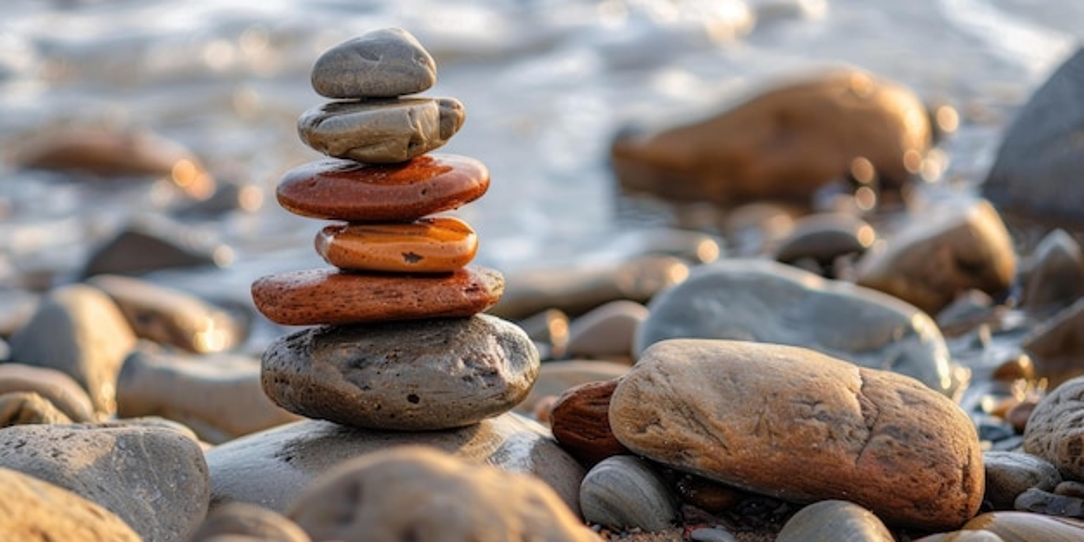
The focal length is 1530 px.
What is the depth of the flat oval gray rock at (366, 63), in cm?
444.1
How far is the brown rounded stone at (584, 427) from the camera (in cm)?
462.1
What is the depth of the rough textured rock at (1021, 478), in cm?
435.5
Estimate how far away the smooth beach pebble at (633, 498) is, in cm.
419.9
